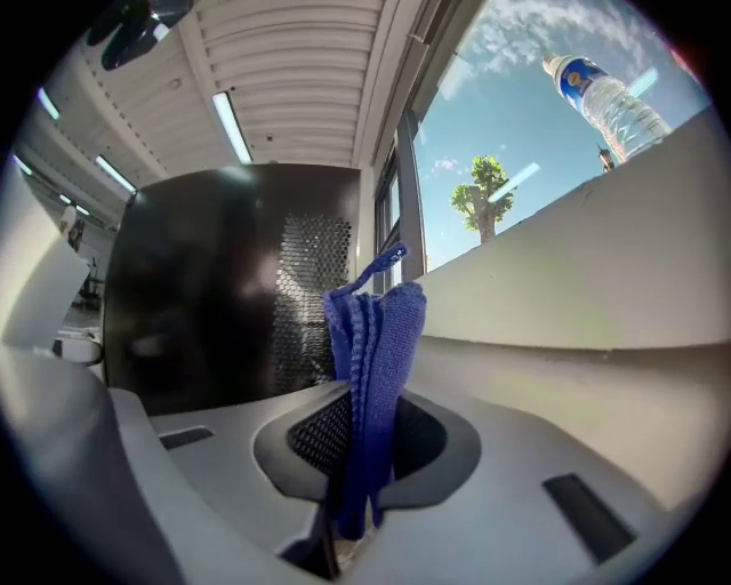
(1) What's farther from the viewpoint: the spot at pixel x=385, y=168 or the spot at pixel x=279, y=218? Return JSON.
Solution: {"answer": "spot at pixel x=385, y=168"}
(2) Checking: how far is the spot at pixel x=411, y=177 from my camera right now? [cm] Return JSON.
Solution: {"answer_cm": 114}
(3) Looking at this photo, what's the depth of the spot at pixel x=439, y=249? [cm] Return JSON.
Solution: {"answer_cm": 97}
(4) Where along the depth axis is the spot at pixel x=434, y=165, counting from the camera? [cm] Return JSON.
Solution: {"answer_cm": 100}
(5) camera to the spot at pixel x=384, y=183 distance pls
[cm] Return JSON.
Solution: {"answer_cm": 182}
